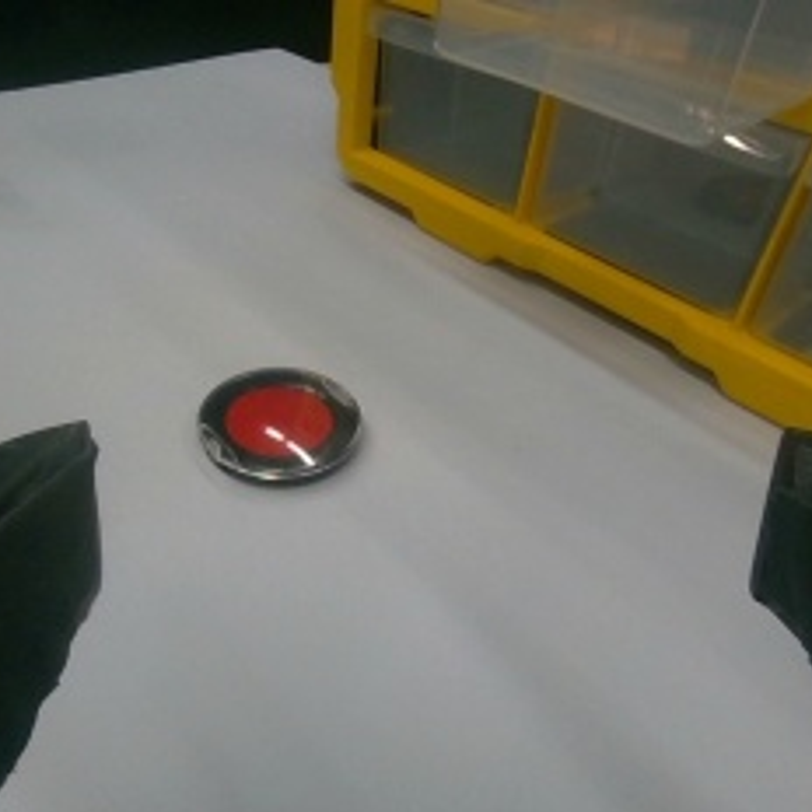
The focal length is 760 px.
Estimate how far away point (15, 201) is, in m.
0.43
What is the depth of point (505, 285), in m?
0.39
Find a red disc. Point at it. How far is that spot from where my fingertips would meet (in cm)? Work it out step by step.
Where the fingertips would meet: pixel (409, 463), depth ≈ 11.2 cm
Red disc: pixel (281, 418), depth ≈ 28.8 cm
Ahead = object depth - fingertip depth = 28.8 - 11.2 = 17.6 cm
Right of the fingertips ≈ -3.4 cm
Down from the fingertips ≈ -0.7 cm
Straight-line distance = √(ahead² + right² + down²) = √(17.6² + (-3.4)² + (-0.7)²) = 17.9 cm
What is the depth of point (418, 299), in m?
0.38
